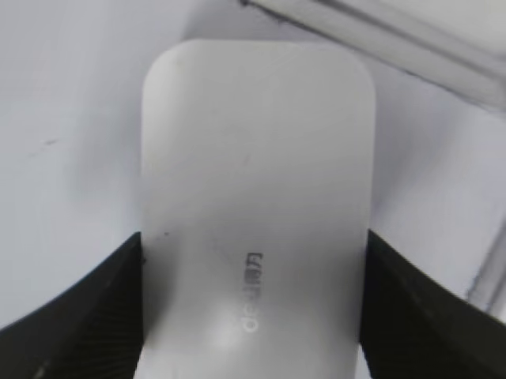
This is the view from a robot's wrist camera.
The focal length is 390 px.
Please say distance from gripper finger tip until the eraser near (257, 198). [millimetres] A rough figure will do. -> Around 27 mm
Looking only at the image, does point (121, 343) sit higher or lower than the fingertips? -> Lower
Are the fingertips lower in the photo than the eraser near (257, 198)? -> Yes
